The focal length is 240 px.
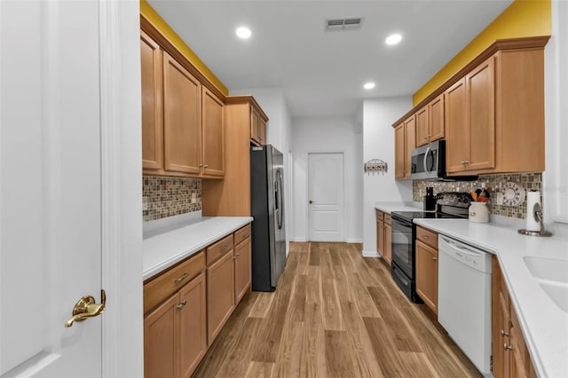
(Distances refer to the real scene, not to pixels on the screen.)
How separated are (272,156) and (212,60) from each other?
144 centimetres

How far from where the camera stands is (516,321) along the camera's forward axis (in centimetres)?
100

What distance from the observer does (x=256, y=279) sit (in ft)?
9.51

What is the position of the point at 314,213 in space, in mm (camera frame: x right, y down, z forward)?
(708, 565, 5570)

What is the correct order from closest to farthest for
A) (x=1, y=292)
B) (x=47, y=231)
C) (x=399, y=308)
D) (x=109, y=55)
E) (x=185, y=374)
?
(x=1, y=292)
(x=47, y=231)
(x=109, y=55)
(x=185, y=374)
(x=399, y=308)

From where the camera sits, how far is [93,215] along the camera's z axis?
2.16 ft

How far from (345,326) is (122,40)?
2450mm

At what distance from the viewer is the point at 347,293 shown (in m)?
2.85

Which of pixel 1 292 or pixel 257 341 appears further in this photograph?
pixel 257 341

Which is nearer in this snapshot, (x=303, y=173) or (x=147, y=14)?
(x=147, y=14)

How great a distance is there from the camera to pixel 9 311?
1.53 feet

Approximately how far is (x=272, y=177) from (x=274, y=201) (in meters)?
0.31

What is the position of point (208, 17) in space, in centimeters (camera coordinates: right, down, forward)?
(-71, -160, 225)

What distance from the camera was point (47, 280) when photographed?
1.77 ft

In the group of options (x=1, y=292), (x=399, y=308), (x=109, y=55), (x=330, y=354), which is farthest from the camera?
(x=399, y=308)

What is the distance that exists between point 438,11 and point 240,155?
7.89 ft

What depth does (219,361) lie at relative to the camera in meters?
1.74

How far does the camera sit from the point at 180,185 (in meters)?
2.48

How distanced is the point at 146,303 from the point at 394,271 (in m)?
3.01

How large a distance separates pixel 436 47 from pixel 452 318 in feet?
9.25

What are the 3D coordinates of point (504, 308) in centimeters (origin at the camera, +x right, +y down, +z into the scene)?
(117, 64, 128)

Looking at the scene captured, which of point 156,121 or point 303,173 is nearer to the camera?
point 156,121

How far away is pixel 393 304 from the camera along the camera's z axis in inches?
100
